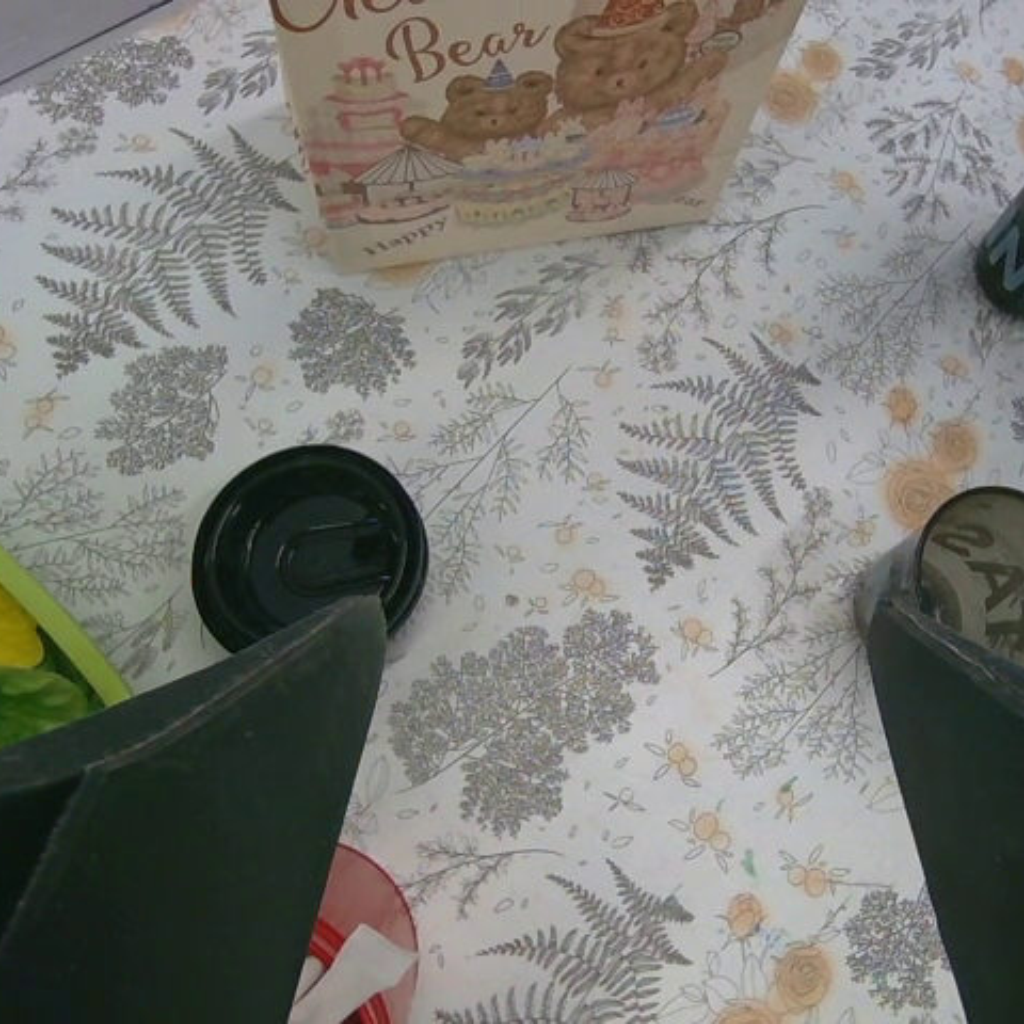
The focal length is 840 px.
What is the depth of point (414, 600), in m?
0.345
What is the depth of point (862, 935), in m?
0.402
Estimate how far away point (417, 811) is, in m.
0.376
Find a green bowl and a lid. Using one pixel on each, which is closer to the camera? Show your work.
Green bowl: at (80, 651), depth ≈ 29.2 cm
Lid: at (312, 528), depth ≈ 35.6 cm
Depths: 29.2 < 35.6
Closer to the camera: green bowl
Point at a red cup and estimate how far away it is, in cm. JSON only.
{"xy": [363, 894], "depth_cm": 35.6}
